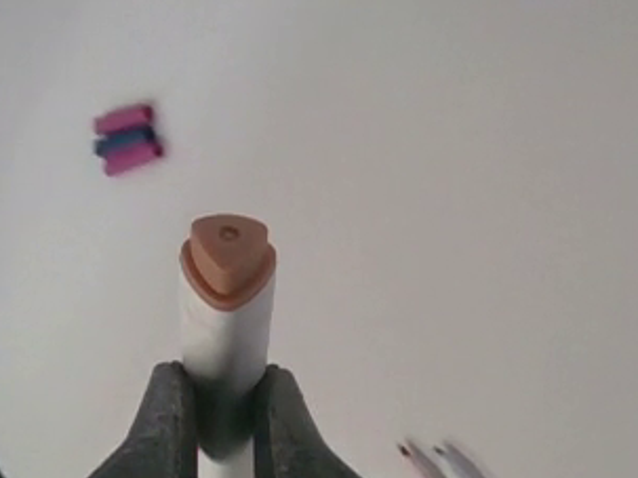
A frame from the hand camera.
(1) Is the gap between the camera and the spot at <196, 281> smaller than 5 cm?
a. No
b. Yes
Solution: a.
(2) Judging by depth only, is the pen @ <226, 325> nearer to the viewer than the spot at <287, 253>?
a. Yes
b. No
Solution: a.
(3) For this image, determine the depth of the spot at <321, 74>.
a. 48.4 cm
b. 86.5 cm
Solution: a.
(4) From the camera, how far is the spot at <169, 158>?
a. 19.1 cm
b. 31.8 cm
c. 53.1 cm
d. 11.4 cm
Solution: c.
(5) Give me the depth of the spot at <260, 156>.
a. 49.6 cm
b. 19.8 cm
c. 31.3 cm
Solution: a.
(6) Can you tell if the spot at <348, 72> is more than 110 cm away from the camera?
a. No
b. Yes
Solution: a.
